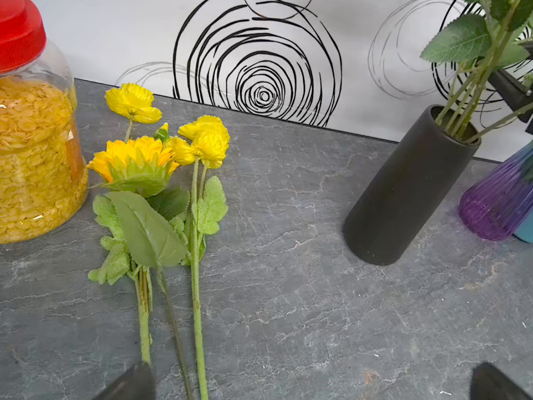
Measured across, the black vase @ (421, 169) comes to 7.8 cm.
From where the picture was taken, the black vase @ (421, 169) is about 36.1 cm away.
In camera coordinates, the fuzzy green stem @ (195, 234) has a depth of 38.2 cm.
